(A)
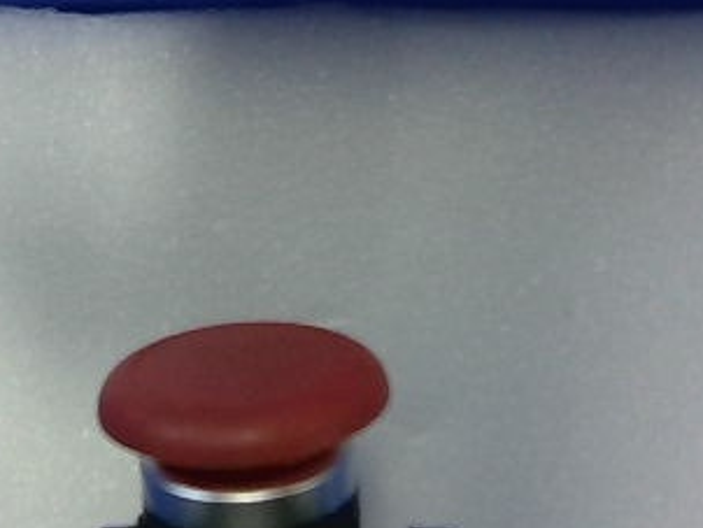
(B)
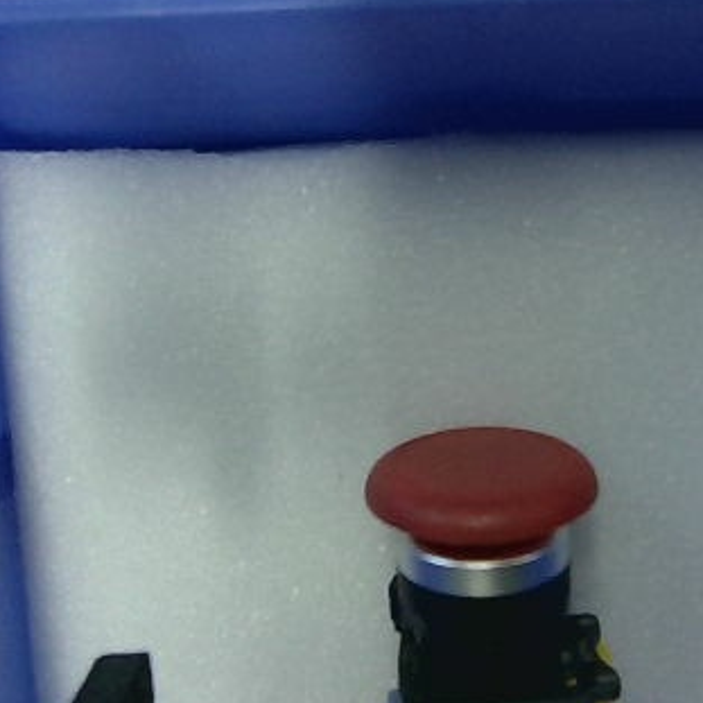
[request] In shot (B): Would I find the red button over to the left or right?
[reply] right
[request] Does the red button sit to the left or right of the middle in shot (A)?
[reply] left
